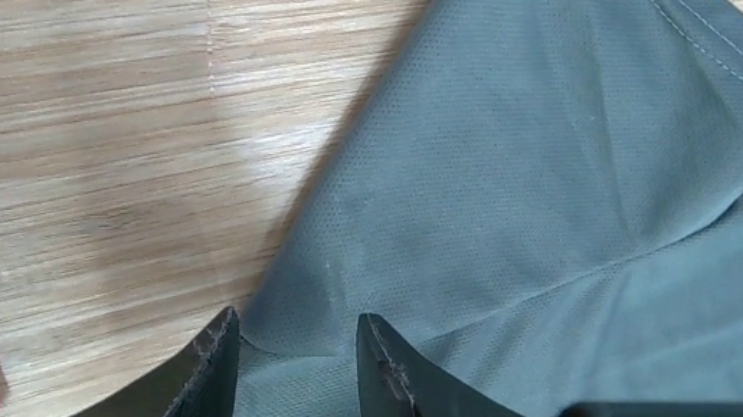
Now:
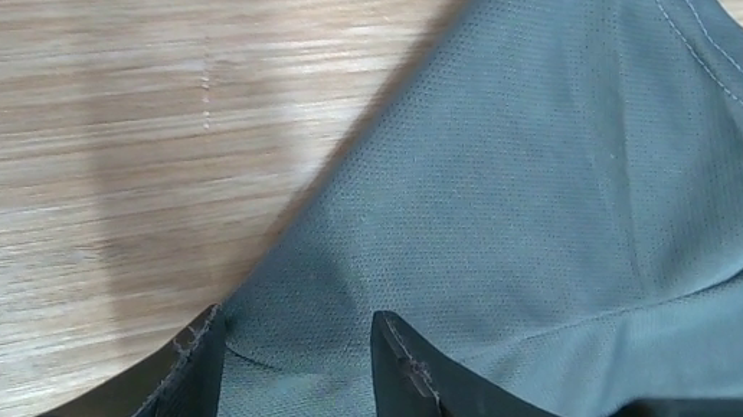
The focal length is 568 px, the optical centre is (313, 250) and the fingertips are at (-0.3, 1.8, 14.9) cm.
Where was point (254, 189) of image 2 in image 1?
[262, 150]
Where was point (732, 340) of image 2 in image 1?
[715, 285]
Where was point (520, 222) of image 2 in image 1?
[510, 189]
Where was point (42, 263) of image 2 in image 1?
[58, 234]
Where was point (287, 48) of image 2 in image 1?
[286, 9]
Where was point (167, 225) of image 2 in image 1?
[179, 190]
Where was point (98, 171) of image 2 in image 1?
[109, 139]
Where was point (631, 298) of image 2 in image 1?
[621, 251]
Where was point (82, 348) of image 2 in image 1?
[101, 317]
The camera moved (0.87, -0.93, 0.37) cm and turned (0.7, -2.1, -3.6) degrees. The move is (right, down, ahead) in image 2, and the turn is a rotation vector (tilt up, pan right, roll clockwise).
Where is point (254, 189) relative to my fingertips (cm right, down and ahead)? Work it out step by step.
Same point in image 1: (262, 150)
Lens distortion: small
Without the rotation = (262, 150) rotated by (-0.7, 2.1, 3.6) degrees = (289, 155)
Parallax in x = 289 - 254 = 35 px
Pixels from centre = 289 - 313 = -24 px
Depth = (focal length * move right - pixels from centre * move ahead) / parallax = (568 * 0.87 - (-24) * 0.37) / 35 = (494.16 - (-8.88)) / 35 = 503.04 / 35 = 14.4 cm
Right of the camera = (x - centre x) * depth / focal length = (254 - 313) * 14.4 / 568 = -1.5 cm
Down from the camera = (y - centre y) * depth / focal length = (189 - 250) * 14.4 / 568 = -1.5 cm
Offset = (right, down, depth) - fingertips = (-1.5, -1.5, 14.4) - (-0.3, 1.8, 14.9) = (-1.2, -3.3, -0.5) cm
Between the fingers? no
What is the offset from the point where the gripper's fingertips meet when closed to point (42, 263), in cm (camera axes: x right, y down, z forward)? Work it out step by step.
Same point in image 1: (58, 234)
Lens distortion: small
Without the rotation = (58, 234) rotated by (-0.7, 2.1, 3.6) degrees = (84, 226)
Parallax in x = 84 - 42 = 42 px
Pixels from centre = 84 - 313 = -229 px
Depth = (focal length * move right - pixels from centre * move ahead) / parallax = (568 * 0.87 - (-229) * 0.37) / 42 = (494.16 - (-84.73)) / 42 = 578.89 / 42 = 13.8 cm
Right of the camera = (x - centre x) * depth / focal length = (42 - 313) * 13.8 / 568 = -6.6 cm
Down from the camera = (y - centre y) * depth / focal length = (263 - 250) * 13.8 / 568 = 0.3 cm
Offset = (right, down, depth) - fingertips = (-6.6, 0.3, 13.8) - (-0.3, 1.8, 14.9) = (-6.3, -1.5, -1.1) cm
Between the fingers? no
